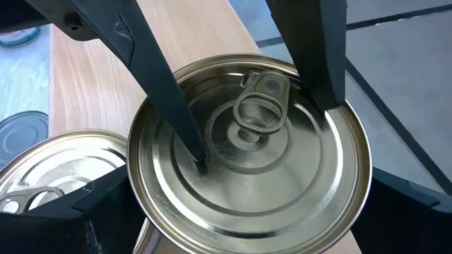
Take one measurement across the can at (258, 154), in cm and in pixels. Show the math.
Physical size: about 8.6 cm
Opposite edges: (128, 154), (370, 154)
Size in pixels = 370 - 128 = 242 px
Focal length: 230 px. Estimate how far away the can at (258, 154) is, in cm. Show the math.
Depth = focal length * physical size / size in pixels = 230 * 8.6 / 242 = 8.2 cm
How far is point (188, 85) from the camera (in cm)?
9.8
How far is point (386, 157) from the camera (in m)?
1.195
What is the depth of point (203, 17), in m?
0.265
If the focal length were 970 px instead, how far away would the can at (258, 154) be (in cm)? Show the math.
Depth = focal length * physical size / size in pixels = 970 * 8.6 / 242 = 34.5 cm
